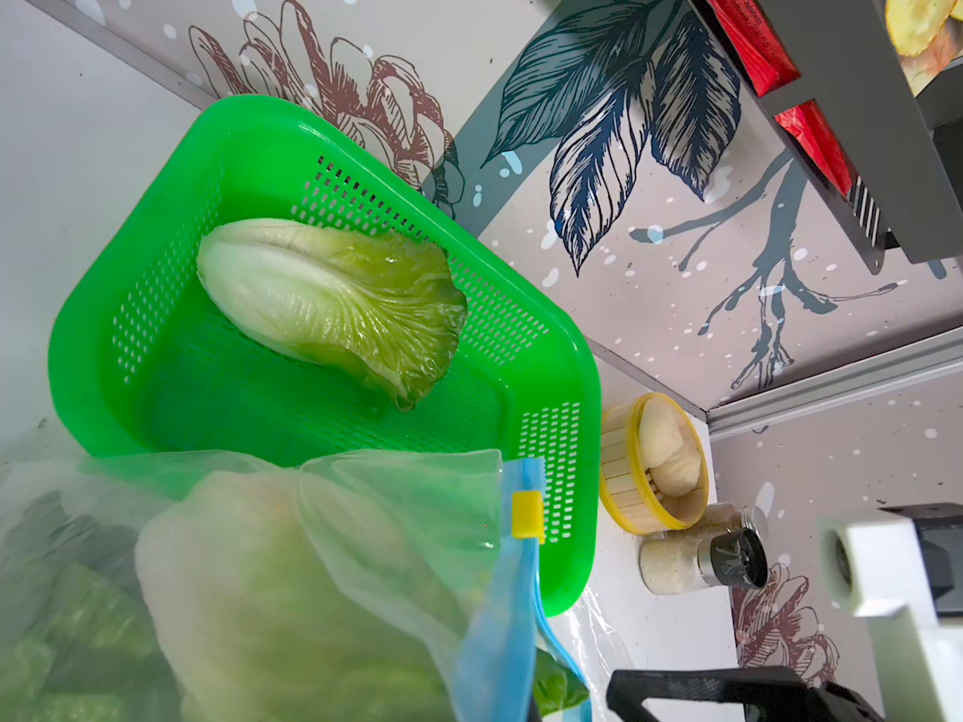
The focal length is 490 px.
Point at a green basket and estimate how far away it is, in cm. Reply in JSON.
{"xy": [159, 377], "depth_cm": 32.3}
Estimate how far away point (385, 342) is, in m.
0.351
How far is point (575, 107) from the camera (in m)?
0.451
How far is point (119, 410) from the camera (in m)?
0.256
